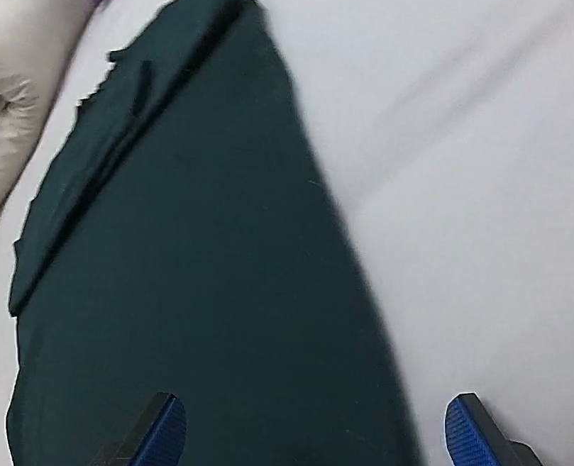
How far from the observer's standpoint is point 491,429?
0.090m

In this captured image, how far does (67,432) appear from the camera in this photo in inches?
11.90

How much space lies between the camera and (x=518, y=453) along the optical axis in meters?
0.079

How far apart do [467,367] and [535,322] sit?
26 mm

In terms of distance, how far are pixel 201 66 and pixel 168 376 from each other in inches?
9.88

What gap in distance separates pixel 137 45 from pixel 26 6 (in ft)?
1.978

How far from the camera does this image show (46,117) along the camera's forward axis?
0.871 m

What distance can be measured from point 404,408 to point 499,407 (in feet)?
0.115

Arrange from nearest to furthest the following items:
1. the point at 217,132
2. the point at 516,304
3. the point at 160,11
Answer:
1. the point at 516,304
2. the point at 217,132
3. the point at 160,11

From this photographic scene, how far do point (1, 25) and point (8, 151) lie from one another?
0.292 meters

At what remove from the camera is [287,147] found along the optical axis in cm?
23.1

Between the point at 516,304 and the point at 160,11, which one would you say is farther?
the point at 160,11

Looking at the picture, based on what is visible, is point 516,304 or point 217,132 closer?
point 516,304

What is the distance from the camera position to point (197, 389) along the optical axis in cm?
21.3

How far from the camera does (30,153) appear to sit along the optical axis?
89.3cm

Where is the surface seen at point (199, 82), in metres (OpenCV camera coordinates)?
(-0.072, -0.123, 0.338)

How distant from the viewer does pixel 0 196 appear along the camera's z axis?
0.948 meters

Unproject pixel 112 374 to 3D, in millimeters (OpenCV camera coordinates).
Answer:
(-123, 95, 276)

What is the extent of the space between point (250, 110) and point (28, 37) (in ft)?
2.757

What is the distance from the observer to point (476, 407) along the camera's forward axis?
101mm

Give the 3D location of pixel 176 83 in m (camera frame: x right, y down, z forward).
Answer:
(-0.097, -0.133, 0.362)

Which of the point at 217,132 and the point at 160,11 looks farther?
the point at 160,11

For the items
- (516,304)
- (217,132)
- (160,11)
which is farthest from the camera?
(160,11)
